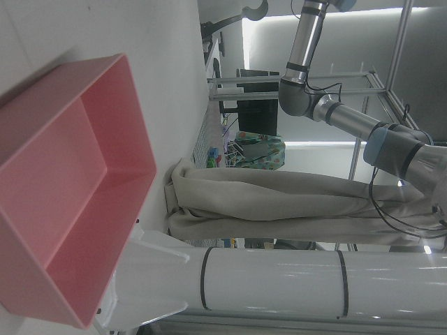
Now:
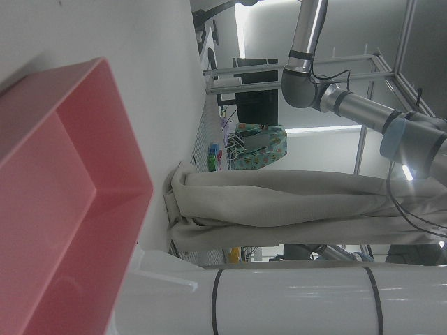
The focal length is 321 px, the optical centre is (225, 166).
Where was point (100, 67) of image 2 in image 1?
[120, 62]
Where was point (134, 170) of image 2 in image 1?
[141, 152]
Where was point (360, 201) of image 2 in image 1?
[344, 202]
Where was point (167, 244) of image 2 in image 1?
[165, 231]
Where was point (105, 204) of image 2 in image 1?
[114, 180]
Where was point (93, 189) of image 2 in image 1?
[105, 167]
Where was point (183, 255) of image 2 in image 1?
hidden
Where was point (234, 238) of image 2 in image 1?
[226, 229]
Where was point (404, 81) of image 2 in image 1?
[394, 97]
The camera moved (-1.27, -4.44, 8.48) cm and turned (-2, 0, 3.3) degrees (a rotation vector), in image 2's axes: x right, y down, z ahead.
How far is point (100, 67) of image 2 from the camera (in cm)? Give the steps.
Same point in image 1: (120, 62)
Lens distortion: small
Without the rotation = (120, 62) rotated by (2, 0, -3.3) degrees = (113, 56)
Disparity in x = 113 − 100 = 13 px
Pixels from centre = 113 − 225 = -112 px
Depth = (focal length × move right − pixels from centre × move ahead) / disparity = (321 × (-1.27) − (-112) × 8.48) / 13 = (-407.67 − (-949.76)) / 13 = 542.09 / 13 = 41.7 cm
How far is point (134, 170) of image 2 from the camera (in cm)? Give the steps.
Same point in image 1: (141, 152)
Lens distortion: small
Without the rotation = (141, 152) rotated by (2, 0, -3.3) degrees = (140, 146)
Disparity in y = 146 − 170 = -24 px
Pixels from centre = 146 − 166 = -20 px
Depth = (focal length × move down − pixels from centre × move ahead) / disparity = (321 × (-4.44) − (-20) × 8.48) / (-24) = (-1425.24 − (-169.6)) / (-24) = -1255.64 / (-24) = 52.3 cm
